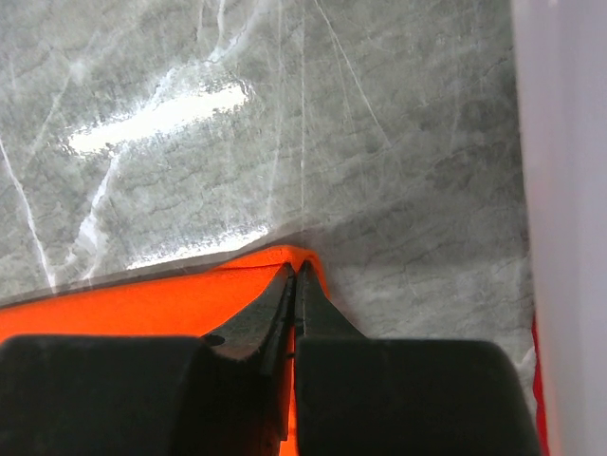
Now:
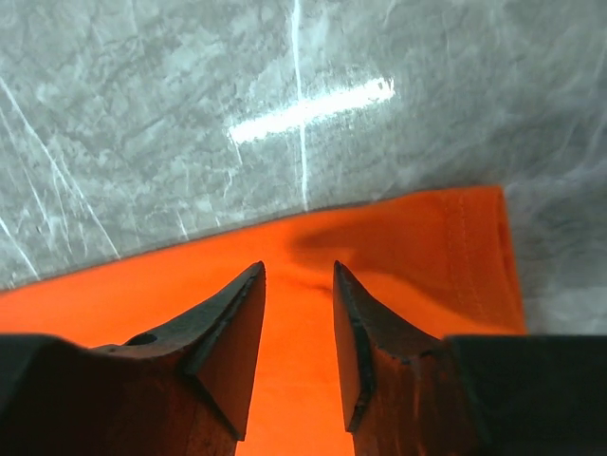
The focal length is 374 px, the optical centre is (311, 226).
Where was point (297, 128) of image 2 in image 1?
out of view
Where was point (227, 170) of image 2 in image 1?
out of view
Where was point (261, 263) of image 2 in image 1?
moved
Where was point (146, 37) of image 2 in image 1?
out of view
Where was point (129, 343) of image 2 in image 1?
on the gripper
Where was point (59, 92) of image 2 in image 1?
out of view
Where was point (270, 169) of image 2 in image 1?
out of view
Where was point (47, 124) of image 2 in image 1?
out of view
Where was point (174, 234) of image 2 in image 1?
out of view
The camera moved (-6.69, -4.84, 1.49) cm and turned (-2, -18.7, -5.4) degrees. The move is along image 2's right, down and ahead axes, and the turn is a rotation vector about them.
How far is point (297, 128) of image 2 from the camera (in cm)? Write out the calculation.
Same point in image 1: out of view, so can't triangulate
Depth by eye ≈ 14.7 cm
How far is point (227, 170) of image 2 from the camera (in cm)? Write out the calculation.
Same point in image 1: out of view, so can't triangulate
Depth by eye ≈ 16.9 cm
